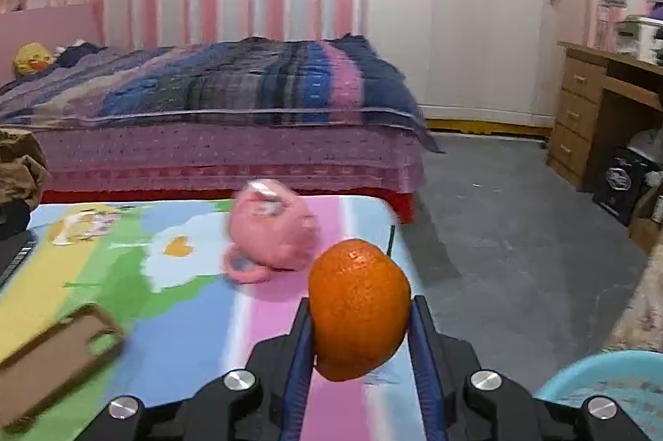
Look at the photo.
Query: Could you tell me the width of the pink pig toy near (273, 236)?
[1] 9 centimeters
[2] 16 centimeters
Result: 1
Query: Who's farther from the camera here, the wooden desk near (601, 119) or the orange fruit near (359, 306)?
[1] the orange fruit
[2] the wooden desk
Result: 2
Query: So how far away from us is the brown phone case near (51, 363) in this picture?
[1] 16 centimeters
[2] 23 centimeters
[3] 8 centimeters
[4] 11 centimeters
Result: 2
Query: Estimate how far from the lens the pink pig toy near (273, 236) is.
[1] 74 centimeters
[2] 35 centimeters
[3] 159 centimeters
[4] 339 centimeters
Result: 2
